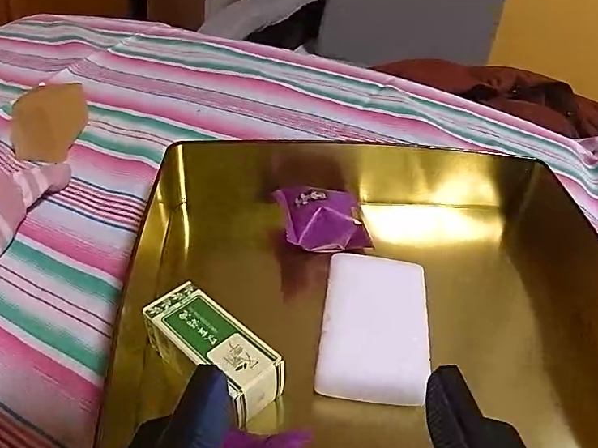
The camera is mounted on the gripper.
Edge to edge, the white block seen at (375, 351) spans 5.6 cm.
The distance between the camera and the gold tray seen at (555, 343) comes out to 28.7 cm.
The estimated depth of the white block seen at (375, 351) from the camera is 24.4 cm.
